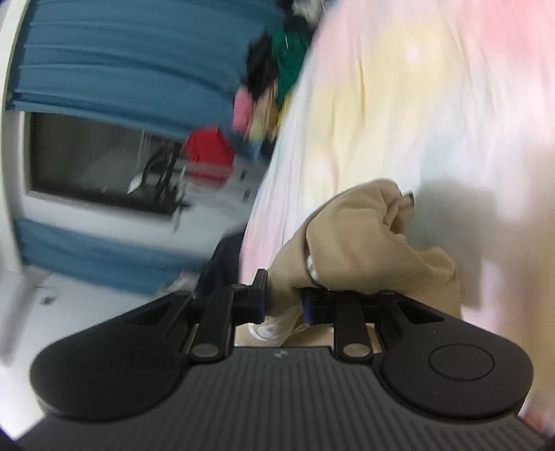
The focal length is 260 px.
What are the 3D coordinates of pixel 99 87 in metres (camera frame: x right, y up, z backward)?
(-1.118, 0.781, -1.130)

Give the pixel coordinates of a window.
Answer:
(97, 163)

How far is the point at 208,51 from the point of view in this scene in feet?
4.084

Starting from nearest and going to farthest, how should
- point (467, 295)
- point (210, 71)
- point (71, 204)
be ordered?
point (467, 295) → point (210, 71) → point (71, 204)

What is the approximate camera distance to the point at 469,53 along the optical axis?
7.97 inches

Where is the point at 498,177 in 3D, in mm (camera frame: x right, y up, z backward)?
(206, 36, -179)

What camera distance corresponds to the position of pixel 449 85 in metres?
0.240

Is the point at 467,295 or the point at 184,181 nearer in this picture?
the point at 467,295

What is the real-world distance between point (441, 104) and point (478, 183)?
118 millimetres

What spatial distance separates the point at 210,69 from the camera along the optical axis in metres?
1.301

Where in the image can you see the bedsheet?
(399, 104)

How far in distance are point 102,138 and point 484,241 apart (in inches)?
81.94

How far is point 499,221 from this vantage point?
17.4cm

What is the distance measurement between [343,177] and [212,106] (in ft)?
4.113

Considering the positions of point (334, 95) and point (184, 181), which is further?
point (184, 181)

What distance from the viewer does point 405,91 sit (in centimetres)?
31.2

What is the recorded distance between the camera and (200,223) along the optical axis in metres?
1.942

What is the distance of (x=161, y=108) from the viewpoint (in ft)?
4.354

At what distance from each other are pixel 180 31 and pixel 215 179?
36.71 inches
